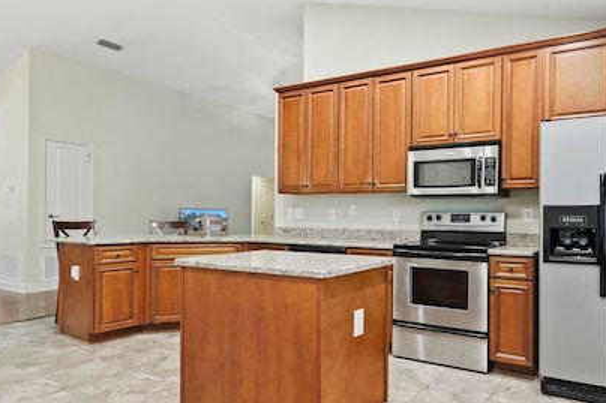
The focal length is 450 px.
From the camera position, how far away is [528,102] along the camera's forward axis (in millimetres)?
3277

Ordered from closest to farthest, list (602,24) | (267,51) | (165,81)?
(602,24)
(267,51)
(165,81)

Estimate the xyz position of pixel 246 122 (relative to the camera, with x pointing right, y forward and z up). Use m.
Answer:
(-1.15, 10.04, 1.69)

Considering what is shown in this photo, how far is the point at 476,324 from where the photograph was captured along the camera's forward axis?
3.11 meters

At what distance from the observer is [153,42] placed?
6936 millimetres

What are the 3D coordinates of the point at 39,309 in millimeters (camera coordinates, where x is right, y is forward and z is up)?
(-3035, 5745, -1282)

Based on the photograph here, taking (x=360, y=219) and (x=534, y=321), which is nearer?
(x=534, y=321)

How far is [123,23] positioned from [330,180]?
12.7 feet

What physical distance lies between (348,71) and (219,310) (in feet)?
10.5

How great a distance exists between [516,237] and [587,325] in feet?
3.69

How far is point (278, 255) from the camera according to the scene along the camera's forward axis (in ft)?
8.37

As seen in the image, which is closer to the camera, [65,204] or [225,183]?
[65,204]

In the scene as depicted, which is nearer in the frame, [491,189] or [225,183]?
[491,189]

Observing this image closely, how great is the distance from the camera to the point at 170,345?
4.09 meters

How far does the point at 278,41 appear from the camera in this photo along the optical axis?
6302 mm

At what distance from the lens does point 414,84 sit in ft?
12.8

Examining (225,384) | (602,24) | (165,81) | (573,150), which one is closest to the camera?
(225,384)

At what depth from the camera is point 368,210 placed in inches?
177

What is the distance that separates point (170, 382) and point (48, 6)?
4.95 metres

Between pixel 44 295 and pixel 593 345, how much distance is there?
6.76m

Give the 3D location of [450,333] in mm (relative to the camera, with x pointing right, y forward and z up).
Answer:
(1122, 3244, -1002)

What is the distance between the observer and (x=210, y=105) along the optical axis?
30.5 ft

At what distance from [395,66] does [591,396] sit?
10.1 ft
